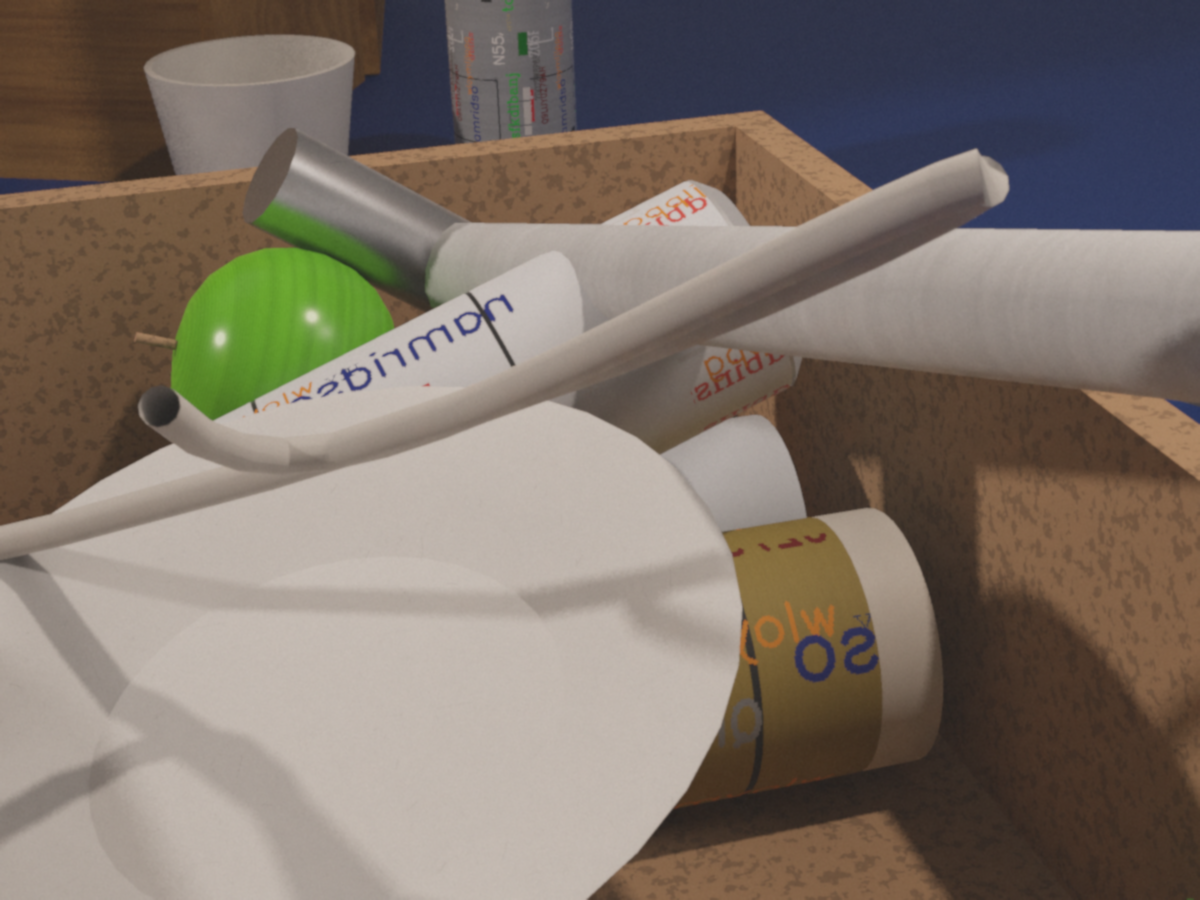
- I want to know how far the spot at (810, 868) is from the camera. A rough figure will do.
- Somewhere near 44 centimeters.
- Less than 90 centimeters from the camera: is that where the plate at (368, 672) is?
- yes
- Does the hammer at (882, 316) sit beyond the 50 centimeters mark from the camera?
- no
- Okay, how far behind the spot at (212, 753) does the spot at (858, 832) sit? A rough figure will do.
- 9 centimeters, approximately.
- Compute the depth of the spot at (274, 506) in camera coordinates. A rough figure will do.
- Depth: 41 centimeters.
- Is the spot at (885, 521) or the spot at (534, 124) the nearer one?
- The spot at (885, 521) is the nearer one.
- What is the depth value of the spot at (561, 247)? A rough figure will do.
- Roughly 43 centimeters from the viewpoint.
